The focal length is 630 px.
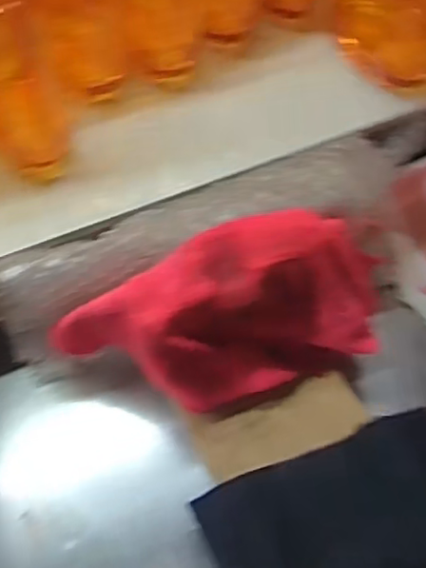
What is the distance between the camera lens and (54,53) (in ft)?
1.386

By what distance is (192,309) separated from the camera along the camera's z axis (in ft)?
1.295

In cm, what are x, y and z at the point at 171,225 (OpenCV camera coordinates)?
(-2.8, -4.0, 41.9)

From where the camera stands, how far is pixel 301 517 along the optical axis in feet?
1.413

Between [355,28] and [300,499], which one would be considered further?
[355,28]

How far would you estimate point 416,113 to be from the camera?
48.9 cm

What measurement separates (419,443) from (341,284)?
0.411ft

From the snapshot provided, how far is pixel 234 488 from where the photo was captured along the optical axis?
43.2cm

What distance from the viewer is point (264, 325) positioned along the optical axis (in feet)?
1.562

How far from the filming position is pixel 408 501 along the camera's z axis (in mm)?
439

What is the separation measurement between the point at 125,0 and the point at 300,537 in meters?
0.384

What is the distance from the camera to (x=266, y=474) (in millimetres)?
439

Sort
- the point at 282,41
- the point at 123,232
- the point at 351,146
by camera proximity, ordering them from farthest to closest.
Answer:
the point at 282,41
the point at 351,146
the point at 123,232

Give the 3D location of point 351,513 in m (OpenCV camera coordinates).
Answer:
(0.092, 0.153, 0.436)

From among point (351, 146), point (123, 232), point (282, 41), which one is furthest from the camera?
point (282, 41)

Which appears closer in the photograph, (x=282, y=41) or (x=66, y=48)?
(x=66, y=48)

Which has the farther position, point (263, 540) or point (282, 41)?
point (282, 41)

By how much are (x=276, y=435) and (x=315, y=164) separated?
7.94 inches

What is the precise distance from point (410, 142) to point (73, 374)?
33.0cm

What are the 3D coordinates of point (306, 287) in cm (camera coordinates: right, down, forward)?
(6.2, 0.2, 42.8)

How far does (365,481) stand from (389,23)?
330mm

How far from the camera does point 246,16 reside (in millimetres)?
505

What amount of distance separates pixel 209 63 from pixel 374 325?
25.2 centimetres
